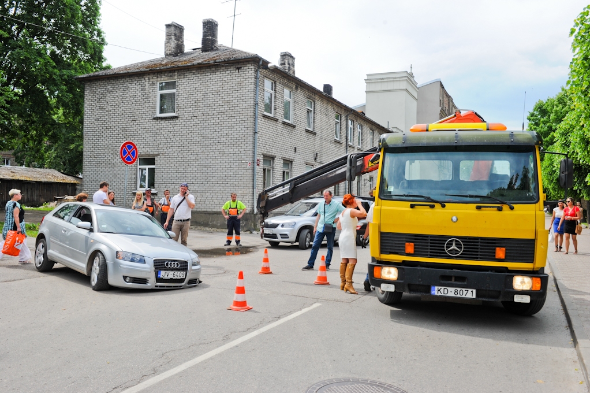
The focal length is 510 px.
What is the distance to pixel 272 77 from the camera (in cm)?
2219

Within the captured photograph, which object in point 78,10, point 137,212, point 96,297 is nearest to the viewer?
point 96,297

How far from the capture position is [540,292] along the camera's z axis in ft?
20.0

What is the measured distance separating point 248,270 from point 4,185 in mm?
34057

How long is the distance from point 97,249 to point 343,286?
164 inches

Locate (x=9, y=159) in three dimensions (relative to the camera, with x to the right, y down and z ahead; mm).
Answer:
(-42103, -5492, 74562)

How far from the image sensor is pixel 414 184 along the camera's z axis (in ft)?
21.9

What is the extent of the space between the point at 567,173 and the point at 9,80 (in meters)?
26.4

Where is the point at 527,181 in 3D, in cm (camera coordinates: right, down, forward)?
(293, -19, 636)

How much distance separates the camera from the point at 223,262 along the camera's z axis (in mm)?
12188

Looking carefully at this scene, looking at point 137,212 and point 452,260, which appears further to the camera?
point 137,212

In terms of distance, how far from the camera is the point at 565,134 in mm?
32844

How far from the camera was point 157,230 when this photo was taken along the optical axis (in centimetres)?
966

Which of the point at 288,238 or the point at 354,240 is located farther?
the point at 288,238

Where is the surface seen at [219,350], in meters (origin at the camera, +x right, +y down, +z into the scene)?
(-0.75, 1.54, 5.07)

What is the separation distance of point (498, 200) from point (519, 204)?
0.82ft

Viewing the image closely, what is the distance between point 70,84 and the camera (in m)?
26.5

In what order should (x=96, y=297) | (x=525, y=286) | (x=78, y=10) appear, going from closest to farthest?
(x=525, y=286), (x=96, y=297), (x=78, y=10)

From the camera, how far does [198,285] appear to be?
29.1ft

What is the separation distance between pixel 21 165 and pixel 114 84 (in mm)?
39780

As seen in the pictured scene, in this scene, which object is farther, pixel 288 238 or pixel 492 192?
pixel 288 238

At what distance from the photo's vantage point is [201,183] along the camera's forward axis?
21656mm

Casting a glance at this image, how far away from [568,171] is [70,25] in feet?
86.4
